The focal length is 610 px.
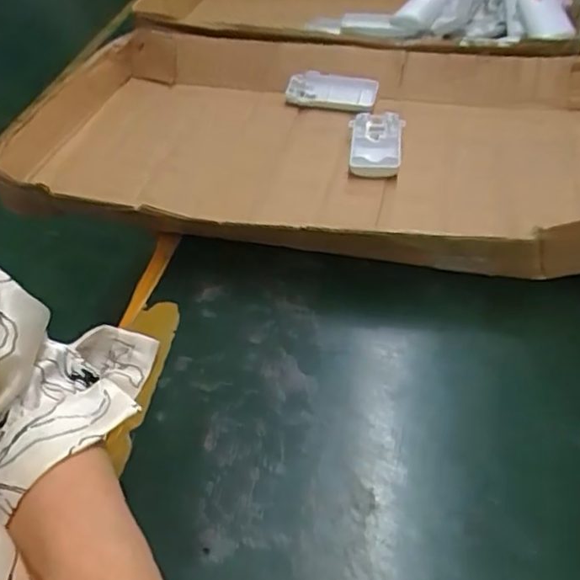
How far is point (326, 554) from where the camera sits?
30.8 centimetres

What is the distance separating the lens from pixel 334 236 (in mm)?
430

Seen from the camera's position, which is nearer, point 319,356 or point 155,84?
point 319,356

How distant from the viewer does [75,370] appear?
322 millimetres

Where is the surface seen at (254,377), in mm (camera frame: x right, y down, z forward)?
(-23, 57, 392)

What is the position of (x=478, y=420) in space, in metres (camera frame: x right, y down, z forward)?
(0.116, 0.080, 0.369)

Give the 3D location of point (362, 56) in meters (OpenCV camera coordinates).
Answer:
(0.075, -0.241, 0.639)

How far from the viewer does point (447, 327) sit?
43.0cm

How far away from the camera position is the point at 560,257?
0.425 m

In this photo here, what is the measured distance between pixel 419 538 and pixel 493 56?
1.683 feet

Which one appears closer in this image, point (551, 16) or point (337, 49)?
point (337, 49)

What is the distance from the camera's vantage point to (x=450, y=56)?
0.628 meters

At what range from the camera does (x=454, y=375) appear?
39.7cm

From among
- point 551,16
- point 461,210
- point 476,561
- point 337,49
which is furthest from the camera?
point 551,16

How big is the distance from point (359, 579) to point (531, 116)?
52.2cm

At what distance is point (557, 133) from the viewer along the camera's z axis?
621mm

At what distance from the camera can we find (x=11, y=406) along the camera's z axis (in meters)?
0.279

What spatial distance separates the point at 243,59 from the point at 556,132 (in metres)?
0.339

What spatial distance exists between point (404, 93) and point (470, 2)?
20.8 centimetres

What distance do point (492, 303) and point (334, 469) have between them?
0.596ft

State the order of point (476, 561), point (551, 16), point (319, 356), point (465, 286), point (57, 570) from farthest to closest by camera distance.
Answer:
point (551, 16)
point (465, 286)
point (319, 356)
point (476, 561)
point (57, 570)

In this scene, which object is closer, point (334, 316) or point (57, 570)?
point (57, 570)

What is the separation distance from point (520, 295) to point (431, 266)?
68 millimetres
